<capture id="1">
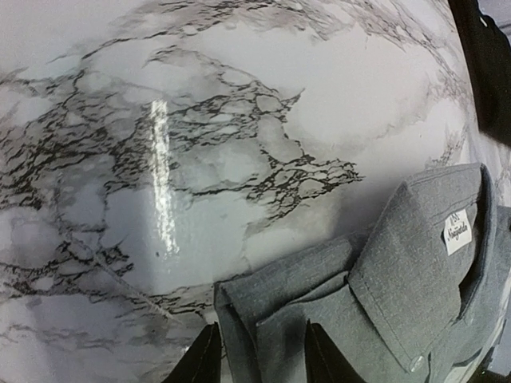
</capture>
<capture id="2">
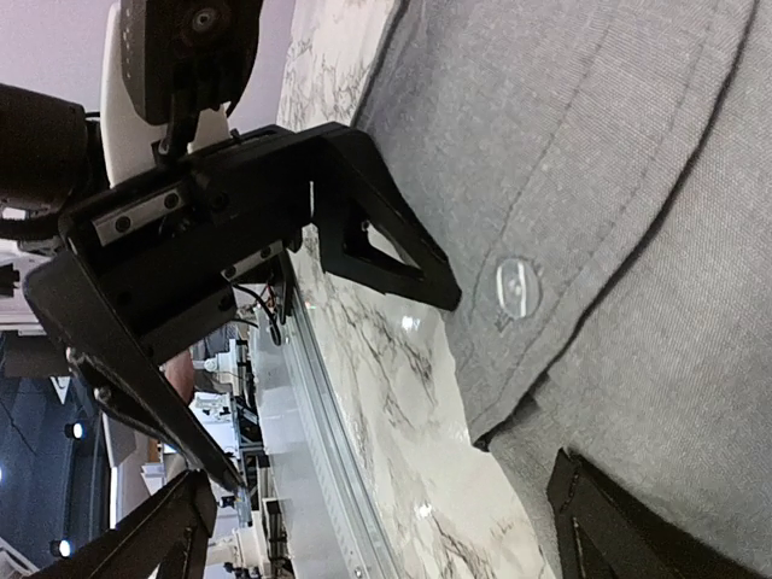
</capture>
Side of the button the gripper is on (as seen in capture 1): left
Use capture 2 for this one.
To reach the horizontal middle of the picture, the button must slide left.
